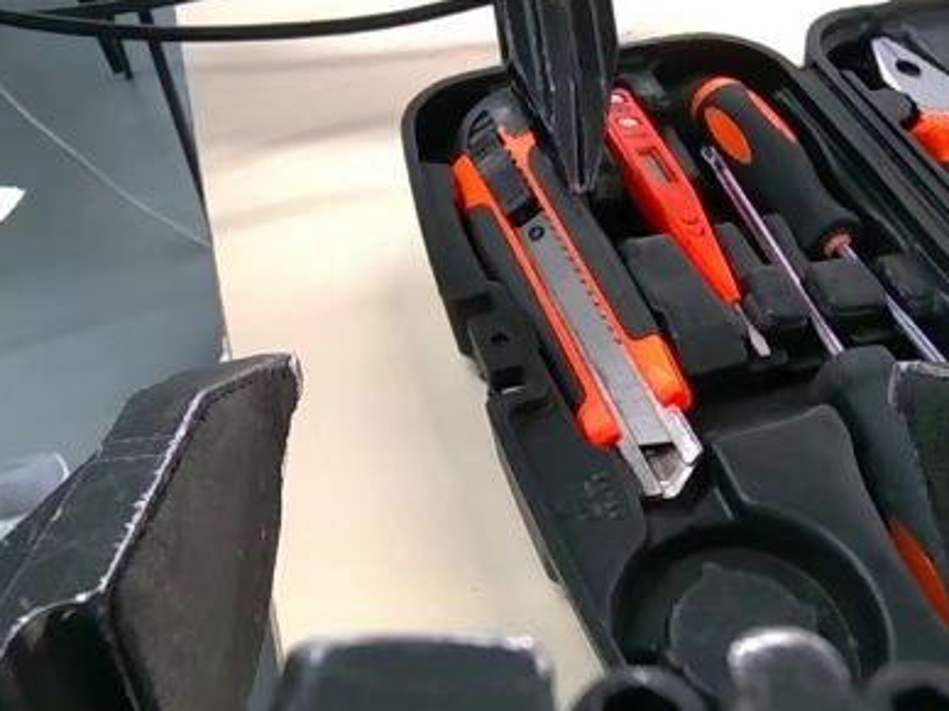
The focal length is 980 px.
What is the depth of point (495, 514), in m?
0.249
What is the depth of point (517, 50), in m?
0.275
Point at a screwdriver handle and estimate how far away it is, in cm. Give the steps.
Location: (776, 169)
Opposite edges: (747, 184), (798, 146)
Size in the image = √((798 − 747)² + (184 − 146)²) = 64 px
Physical size ≈ 2.0 cm
Depth = focal length × physical size ÷ size in the image = 980 × 2.0 ÷ 64 = 30.6 cm
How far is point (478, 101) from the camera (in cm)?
32.9
